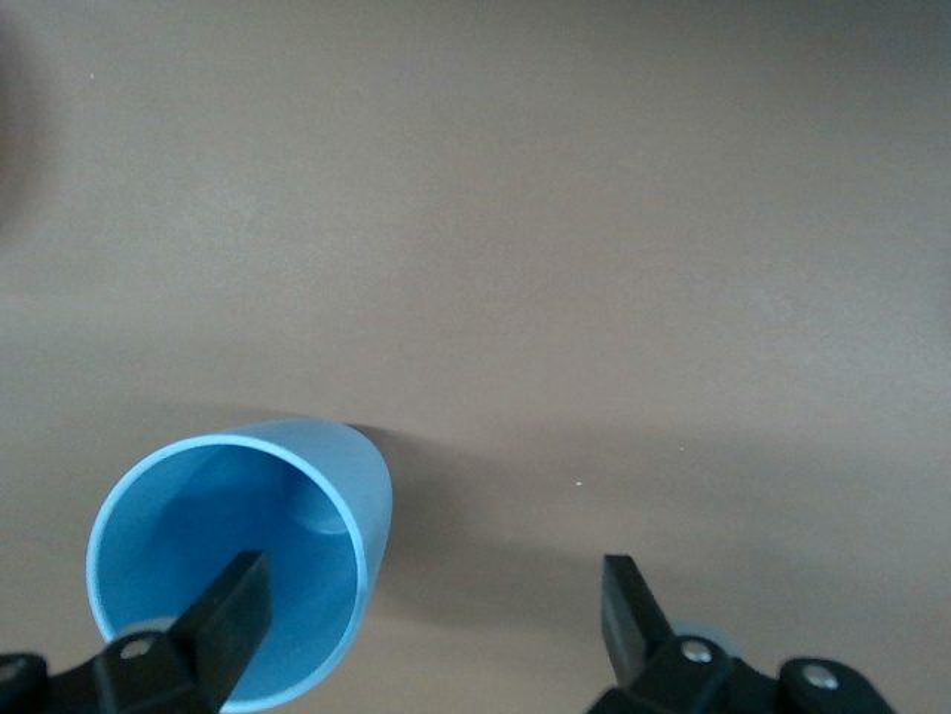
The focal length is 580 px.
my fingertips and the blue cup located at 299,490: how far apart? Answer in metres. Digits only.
0.121
